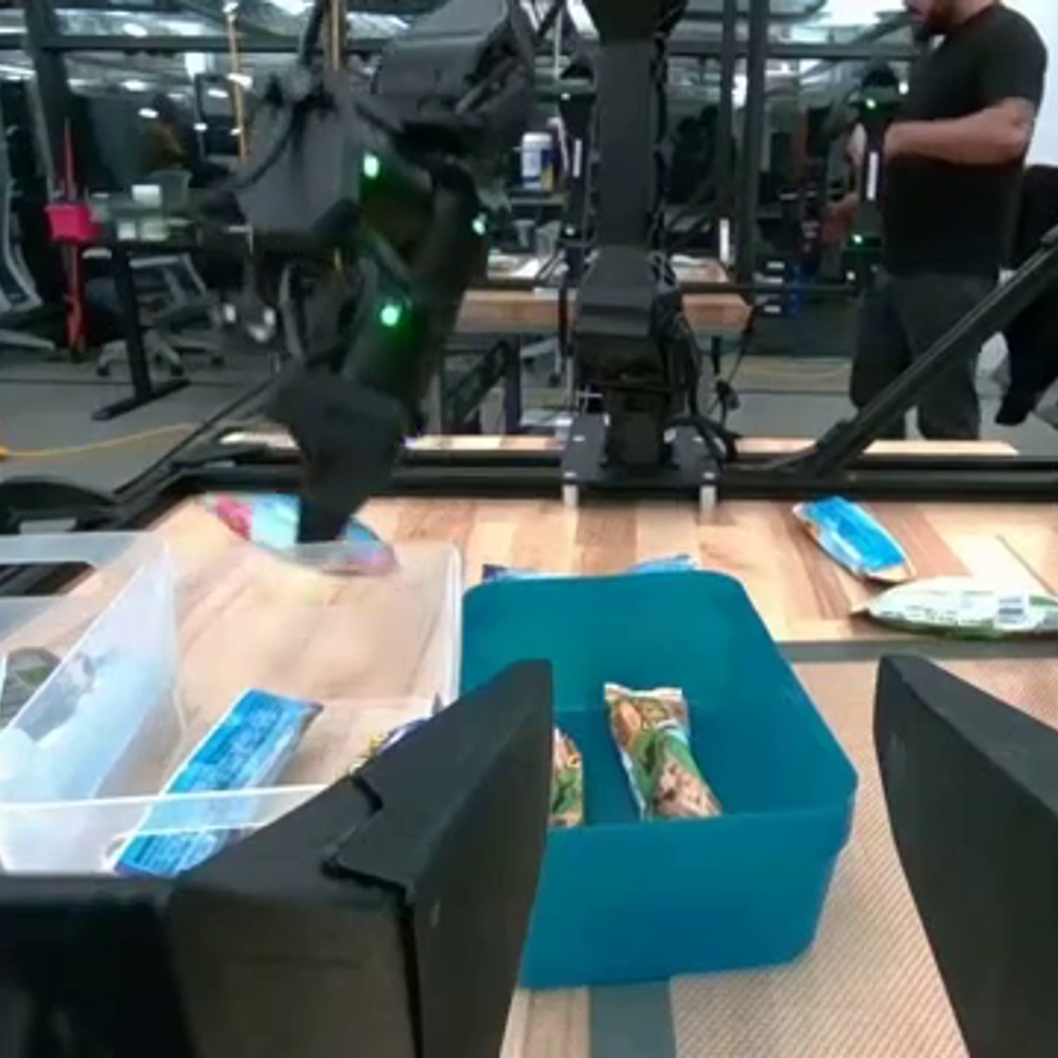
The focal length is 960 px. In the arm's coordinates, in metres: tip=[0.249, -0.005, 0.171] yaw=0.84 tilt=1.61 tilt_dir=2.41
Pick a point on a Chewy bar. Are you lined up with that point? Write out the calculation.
Chewy bar: pixel (239, 759)
Going straight down, the gripper lands: below the image
Offset right in the image ≈ -0.165 m
Offset up in the image ≈ 0.231 m
Image right, in the arm's axes = (cos(yaw), sin(yaw)) = (cos(0.84), sin(0.84)) = (0.667, 0.745)
Image up, in the arm's axes = (-sin(yaw), cos(yaw)) = (-0.745, 0.667)
Move = offset right × image right + offset up × image up = -0.165 × (0.667, 0.745) + 0.231 × (-0.745, 0.667) = (-0.282, 0.031) m
Target = tip + move = (0.249, -0.005) + (-0.282, 0.031) = (-0.033, 0.026) m
Distance to move = √((-0.282)² + 0.031²) = 0.284 m
Lined up (within 0.02 m)? 0.284 ≥ 0.02, so no
